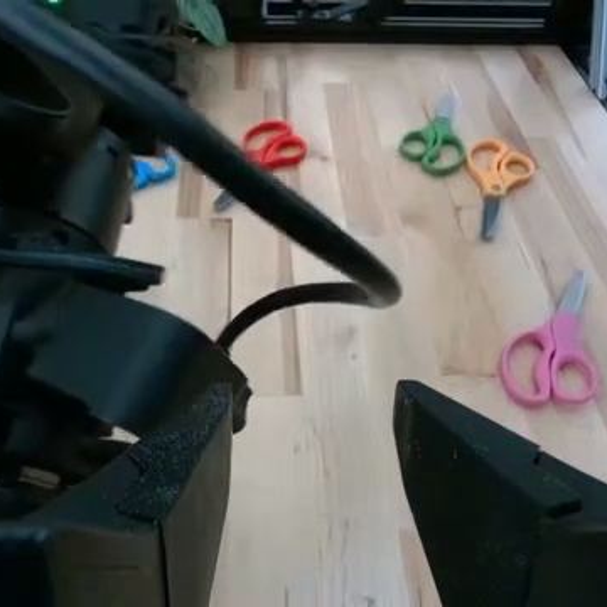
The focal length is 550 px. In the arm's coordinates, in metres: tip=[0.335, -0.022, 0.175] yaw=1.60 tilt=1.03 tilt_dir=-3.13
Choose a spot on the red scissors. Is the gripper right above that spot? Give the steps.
Red scissors: at (272, 144)
Going straight down, the gripper lands at: (279, 599)
Gap right in the image ≈ 0.001 m
Gap up in the image ≈ 0.353 m
Image right, in the arm's axes = (cos(yaw), sin(yaw)) = (cos(1.60), sin(1.60)) = (-0.029, 1.000)
Image up, in the arm's axes = (-sin(yaw), cos(yaw)) = (-1.000, -0.029)
Move = gap right × image right + gap up × image up = 0.001 × (-0.029, 1.000) + 0.353 × (-1.000, -0.029) = (-0.353, -0.009) m
Target = tip + move = (0.335, -0.022) + (-0.353, -0.009) = (-0.018, -0.031) m
Distance to move = √((-0.353)² + (-0.009)²) = 0.353 m
Lined up (within 0.02 m)? 0.353 ≥ 0.02, so no
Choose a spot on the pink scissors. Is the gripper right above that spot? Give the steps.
Pink scissors: at (557, 336)
Going straight down, the gripper lands at: (279, 599)
Gap right in the image ≈ 0.182 m
Gap up in the image ≈ 0.151 m
Image right, in the arm's axes = (cos(yaw), sin(yaw)) = (cos(1.60), sin(1.60)) = (-0.029, 1.000)
Image up, in the arm's axes = (-sin(yaw), cos(yaw)) = (-1.000, -0.029)
Move = gap right × image right + gap up × image up = 0.182 × (-0.029, 1.000) + 0.151 × (-1.000, -0.029) = (-0.156, 0.178) m
Target = tip + move = (0.335, -0.022) + (-0.156, 0.178) = (0.179, 0.156) m
Distance to move = √((-0.156)² + 0.178²) = 0.237 m
Lined up (within 0.02 m)? 0.237 ≥ 0.02, so no
